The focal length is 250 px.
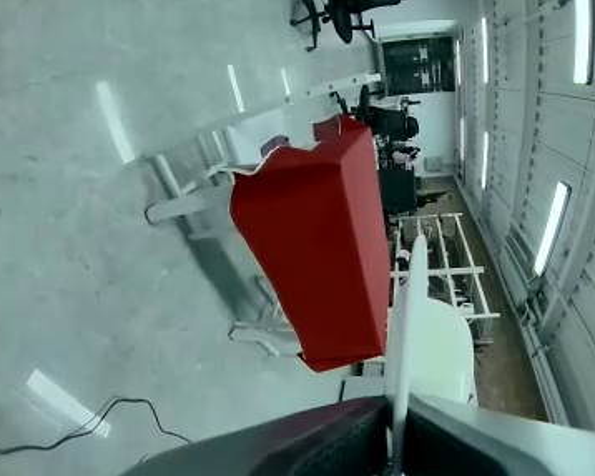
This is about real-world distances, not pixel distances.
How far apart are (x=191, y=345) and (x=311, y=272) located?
42.2 centimetres

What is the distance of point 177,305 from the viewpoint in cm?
64.7

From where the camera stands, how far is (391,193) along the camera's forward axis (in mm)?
1496

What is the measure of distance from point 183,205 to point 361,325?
46.9 cm

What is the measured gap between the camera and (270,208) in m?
0.434

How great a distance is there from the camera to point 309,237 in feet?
1.461

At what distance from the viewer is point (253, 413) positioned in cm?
77.3

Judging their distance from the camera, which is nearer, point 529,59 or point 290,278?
point 290,278

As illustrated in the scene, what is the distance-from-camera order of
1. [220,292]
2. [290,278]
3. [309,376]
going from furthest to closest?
[309,376], [220,292], [290,278]

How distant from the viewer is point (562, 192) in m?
0.820

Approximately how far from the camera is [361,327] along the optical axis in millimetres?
530

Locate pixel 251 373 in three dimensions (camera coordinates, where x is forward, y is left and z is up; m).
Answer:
(0.817, 0.176, -0.452)

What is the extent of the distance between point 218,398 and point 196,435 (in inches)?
4.82

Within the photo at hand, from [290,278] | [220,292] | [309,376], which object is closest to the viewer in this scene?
[290,278]

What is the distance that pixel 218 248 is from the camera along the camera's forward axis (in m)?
0.794

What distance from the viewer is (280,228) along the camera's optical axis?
450mm

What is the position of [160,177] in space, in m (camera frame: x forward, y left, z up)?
(0.645, 0.348, 0.153)

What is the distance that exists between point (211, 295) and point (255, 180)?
17.60 inches

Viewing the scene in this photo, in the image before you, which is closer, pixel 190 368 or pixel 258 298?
pixel 190 368

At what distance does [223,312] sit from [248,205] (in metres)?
0.455

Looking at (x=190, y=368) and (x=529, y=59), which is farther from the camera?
(x=529, y=59)

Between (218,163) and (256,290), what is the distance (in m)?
0.440

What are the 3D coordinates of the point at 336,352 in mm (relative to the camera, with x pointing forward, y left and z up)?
(593, -87, -286)
